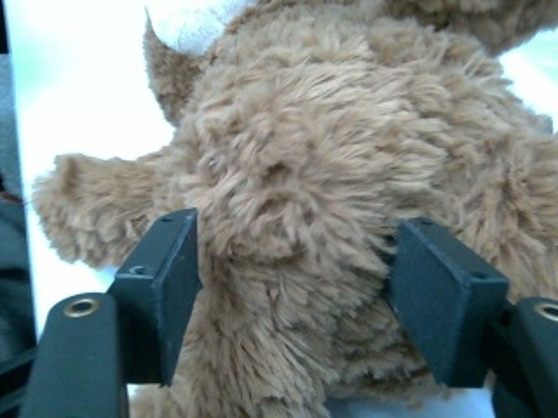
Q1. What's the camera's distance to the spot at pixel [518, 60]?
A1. approximately 11.2 in

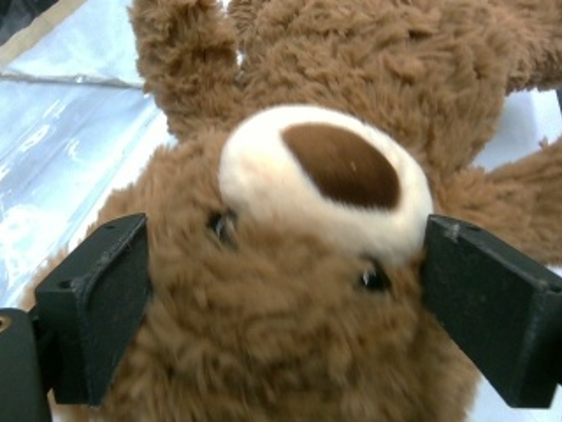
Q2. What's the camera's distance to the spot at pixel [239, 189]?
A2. approximately 3.7 in

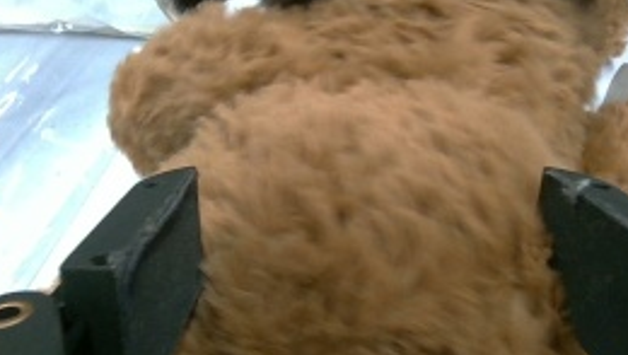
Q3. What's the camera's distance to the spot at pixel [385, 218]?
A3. approximately 3.7 in

